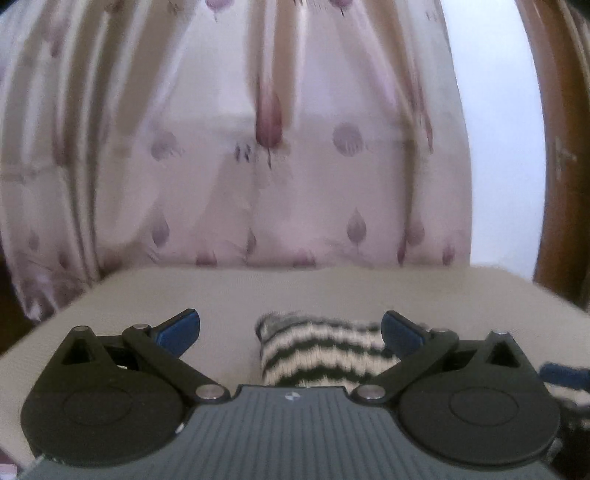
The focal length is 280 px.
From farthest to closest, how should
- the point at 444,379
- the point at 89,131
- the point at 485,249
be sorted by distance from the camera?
the point at 485,249, the point at 89,131, the point at 444,379

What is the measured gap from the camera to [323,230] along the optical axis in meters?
0.66

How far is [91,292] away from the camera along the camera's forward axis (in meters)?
0.57

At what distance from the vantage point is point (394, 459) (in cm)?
3.8

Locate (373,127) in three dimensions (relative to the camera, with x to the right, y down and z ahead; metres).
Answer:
(0.187, -0.281, 0.585)

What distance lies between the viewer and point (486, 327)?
444 mm

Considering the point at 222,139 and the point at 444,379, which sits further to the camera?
the point at 222,139

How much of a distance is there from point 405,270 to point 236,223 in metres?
0.46

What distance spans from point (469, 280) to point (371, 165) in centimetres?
46.6

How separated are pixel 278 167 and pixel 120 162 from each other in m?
0.38

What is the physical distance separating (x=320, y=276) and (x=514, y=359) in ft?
2.04

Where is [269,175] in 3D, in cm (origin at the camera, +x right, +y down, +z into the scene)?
(-5.7, -15.5, 58.1)

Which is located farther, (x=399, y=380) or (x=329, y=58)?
(x=329, y=58)

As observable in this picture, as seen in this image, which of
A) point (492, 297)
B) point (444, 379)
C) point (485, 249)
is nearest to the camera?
point (444, 379)

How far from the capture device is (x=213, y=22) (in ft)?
1.57

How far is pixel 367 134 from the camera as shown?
1.933 ft

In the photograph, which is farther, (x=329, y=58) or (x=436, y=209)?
(x=436, y=209)

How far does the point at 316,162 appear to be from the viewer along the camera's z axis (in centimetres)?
59.9

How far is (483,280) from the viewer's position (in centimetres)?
70.5

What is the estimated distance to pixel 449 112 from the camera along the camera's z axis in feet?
1.91

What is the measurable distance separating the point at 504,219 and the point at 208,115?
895 mm

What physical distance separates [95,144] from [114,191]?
0.13 m

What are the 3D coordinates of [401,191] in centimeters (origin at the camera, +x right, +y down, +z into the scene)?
(26.4, -13.5, 63.4)
